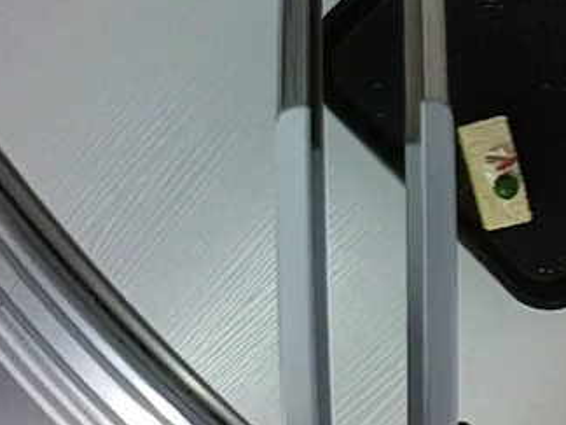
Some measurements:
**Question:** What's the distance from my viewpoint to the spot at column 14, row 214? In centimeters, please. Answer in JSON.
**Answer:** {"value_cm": 43.1}

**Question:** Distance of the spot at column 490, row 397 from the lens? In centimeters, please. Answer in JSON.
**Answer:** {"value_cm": 38.0}

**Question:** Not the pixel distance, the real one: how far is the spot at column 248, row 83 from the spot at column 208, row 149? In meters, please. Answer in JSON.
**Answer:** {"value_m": 0.051}

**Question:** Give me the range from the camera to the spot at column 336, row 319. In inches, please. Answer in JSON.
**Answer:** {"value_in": 15.5}

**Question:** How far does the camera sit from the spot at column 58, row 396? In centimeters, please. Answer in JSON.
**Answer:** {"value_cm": 42.6}

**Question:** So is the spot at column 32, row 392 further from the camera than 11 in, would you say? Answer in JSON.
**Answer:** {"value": true}

